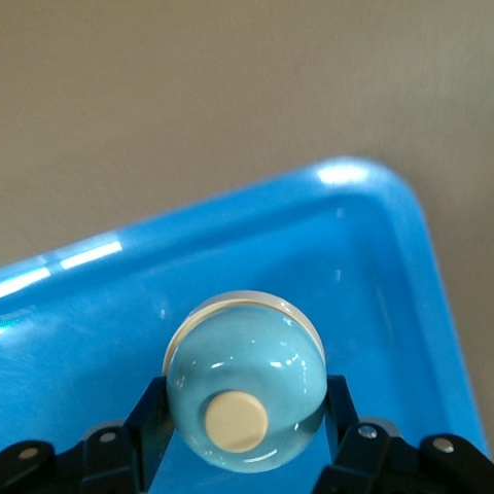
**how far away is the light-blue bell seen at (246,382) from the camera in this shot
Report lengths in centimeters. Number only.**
12.3

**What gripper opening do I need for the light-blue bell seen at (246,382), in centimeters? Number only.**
5.4

